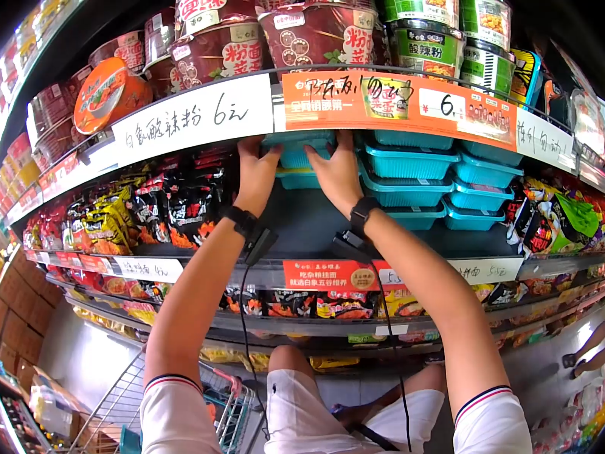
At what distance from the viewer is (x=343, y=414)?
30.05 inches

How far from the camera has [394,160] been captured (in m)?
0.361

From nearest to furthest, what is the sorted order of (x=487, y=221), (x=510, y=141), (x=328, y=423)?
(x=510, y=141) < (x=487, y=221) < (x=328, y=423)

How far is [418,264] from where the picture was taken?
297 mm

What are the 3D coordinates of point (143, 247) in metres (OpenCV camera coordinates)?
(-0.430, 0.047, 0.521)

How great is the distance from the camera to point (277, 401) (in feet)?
1.721

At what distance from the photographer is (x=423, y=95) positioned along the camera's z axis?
0.201 metres

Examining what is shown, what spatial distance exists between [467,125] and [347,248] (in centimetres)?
25.1

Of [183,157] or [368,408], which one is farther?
[368,408]

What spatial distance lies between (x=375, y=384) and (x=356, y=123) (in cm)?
123.1

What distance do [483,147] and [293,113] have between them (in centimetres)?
35.9

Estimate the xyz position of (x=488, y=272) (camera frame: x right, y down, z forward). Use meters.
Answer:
(0.400, 0.087, 0.373)

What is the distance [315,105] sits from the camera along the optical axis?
8.54 inches

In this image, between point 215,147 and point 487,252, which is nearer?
point 487,252

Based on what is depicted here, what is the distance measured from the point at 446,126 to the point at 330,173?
0.190m

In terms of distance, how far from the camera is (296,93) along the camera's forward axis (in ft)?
0.698

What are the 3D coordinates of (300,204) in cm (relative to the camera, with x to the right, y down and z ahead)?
(-0.5, -5.7, 58.4)

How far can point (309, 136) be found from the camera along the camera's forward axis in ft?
1.328

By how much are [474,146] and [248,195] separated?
16.23 inches

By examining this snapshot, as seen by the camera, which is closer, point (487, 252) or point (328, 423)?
point (487, 252)

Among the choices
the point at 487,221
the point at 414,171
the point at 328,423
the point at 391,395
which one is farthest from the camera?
the point at 391,395

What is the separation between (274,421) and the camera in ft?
1.588

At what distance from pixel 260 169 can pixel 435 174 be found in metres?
0.314
